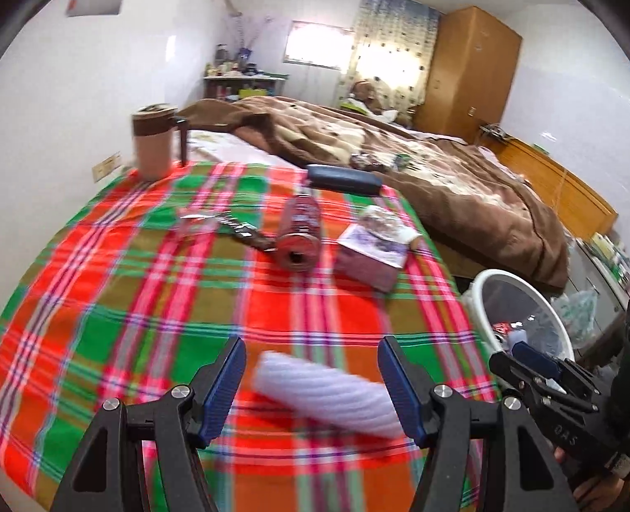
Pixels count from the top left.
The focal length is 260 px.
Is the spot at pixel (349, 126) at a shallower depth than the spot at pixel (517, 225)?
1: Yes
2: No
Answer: 2
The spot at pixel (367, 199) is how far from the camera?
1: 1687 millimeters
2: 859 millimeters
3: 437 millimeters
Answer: 3
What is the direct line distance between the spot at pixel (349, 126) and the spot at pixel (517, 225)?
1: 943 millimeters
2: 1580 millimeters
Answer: 1
